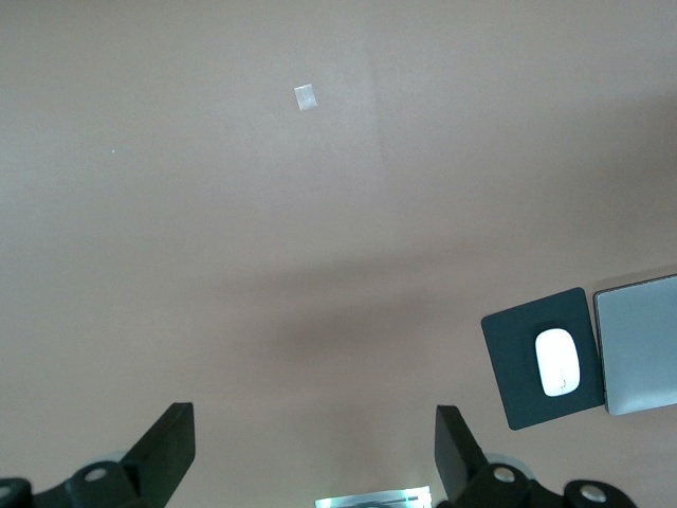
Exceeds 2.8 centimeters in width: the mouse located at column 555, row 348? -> Yep
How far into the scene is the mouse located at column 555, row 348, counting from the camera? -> 24.4 inches
